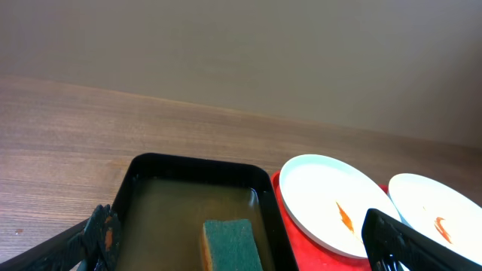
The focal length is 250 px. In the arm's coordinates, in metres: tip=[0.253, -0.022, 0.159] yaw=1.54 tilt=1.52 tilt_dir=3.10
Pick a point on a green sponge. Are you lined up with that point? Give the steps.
Green sponge: at (230, 251)
Going straight down, the gripper lands: below the image
Error right in the image ≈ 0.021 m
Error up in the image ≈ 0.090 m
Image right, in the arm's axes = (cos(yaw), sin(yaw)) = (cos(1.54), sin(1.54)) = (0.031, 1.000)
Image up, in the arm's axes = (-sin(yaw), cos(yaw)) = (-1.000, 0.031)
Move = error right × image right + error up × image up = 0.021 × (0.031, 1.000) + 0.090 × (-1.000, 0.031) = (-0.089, 0.024) m
Goal = tip + move = (0.253, -0.022) + (-0.089, 0.024) = (0.164, 0.002) m
Distance to move = √((-0.089)² + 0.024²) = 0.092 m
Lined up (within 0.02 m)? 0.092 ≥ 0.02, so no
